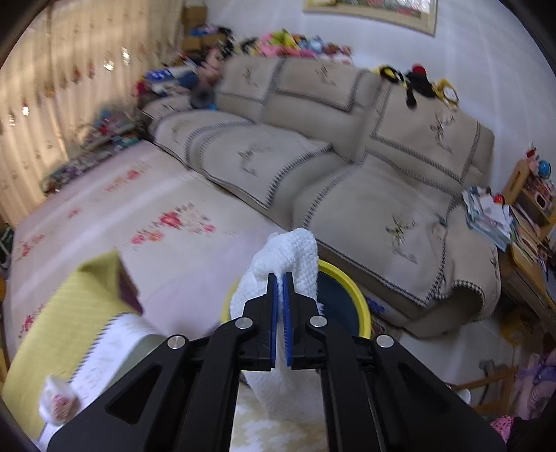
In this image, the depth of the yellow-rimmed dark bin at (351, 296) is roughly 13.8 inches.
Comparing the floral mat at (146, 209) with the spot at pixel (107, 269), the object at greater depth is the floral mat at (146, 209).
The vector from the spot at pixel (258, 82) to the white paper towel at (288, 257) has a length of 67.7 inches.
Seen from the camera, the white paper towel at (288, 257) lies at a depth of 5.5 inches.
In this photo, of the beige sofa at (348, 167) and the spot at pixel (176, 277), the one closer to the camera is the spot at pixel (176, 277).
Seen from the camera, the spot at pixel (415, 282) lies at a depth of 26.0 inches.
The distance separating the floral mat at (146, 209) and the yellow-rimmed dark bin at (351, 296) is roughly 48.6 inches.
The spot at pixel (309, 98) sits 47.5 inches from the camera.
